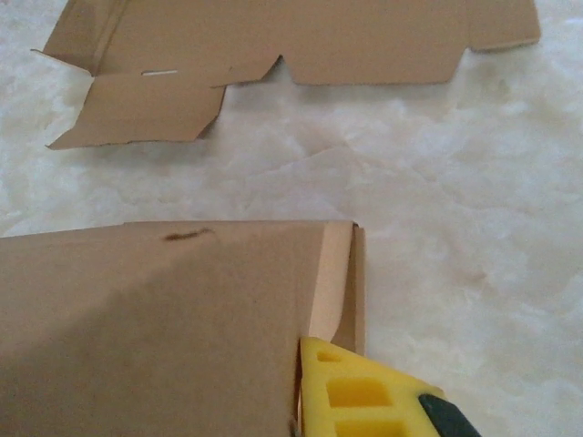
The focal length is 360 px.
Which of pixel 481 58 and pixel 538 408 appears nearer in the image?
pixel 538 408

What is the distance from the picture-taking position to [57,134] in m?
0.34

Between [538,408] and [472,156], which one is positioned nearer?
[538,408]

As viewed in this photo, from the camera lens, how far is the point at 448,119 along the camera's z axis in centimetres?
26.0

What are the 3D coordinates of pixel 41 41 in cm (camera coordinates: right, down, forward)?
(-29.3, -21.2, 41.5)

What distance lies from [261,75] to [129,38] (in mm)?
178

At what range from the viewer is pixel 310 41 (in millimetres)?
317

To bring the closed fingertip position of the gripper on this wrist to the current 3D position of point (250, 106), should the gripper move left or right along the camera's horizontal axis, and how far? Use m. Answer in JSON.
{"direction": "left", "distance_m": 0.036}

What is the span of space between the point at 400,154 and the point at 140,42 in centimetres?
29.6

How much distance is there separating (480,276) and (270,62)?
0.789 ft

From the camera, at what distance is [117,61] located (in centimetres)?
36.6

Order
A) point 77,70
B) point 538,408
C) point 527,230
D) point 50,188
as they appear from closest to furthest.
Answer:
1. point 538,408
2. point 527,230
3. point 50,188
4. point 77,70

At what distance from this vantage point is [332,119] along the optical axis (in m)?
0.28

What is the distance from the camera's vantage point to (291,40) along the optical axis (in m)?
0.32

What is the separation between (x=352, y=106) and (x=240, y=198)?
0.11 metres

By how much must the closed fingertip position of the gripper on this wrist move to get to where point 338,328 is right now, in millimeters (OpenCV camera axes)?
(24, 20, 95)

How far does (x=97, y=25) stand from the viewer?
0.38 meters

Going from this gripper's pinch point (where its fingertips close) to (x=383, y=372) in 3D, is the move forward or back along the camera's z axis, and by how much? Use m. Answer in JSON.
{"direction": "back", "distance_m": 0.022}

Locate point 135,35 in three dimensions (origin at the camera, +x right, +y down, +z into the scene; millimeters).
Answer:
(-166, -198, 377)

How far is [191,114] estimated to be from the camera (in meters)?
0.32

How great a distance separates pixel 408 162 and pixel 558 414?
167 millimetres

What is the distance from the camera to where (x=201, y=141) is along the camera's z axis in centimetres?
30.1

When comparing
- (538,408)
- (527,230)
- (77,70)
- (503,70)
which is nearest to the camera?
(538,408)

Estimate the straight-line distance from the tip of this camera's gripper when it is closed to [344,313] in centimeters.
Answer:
10.4

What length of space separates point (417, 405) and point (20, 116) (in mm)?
454

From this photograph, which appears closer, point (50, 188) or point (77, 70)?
point (50, 188)

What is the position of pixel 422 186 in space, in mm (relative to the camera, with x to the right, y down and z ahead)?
(89, -25, 244)
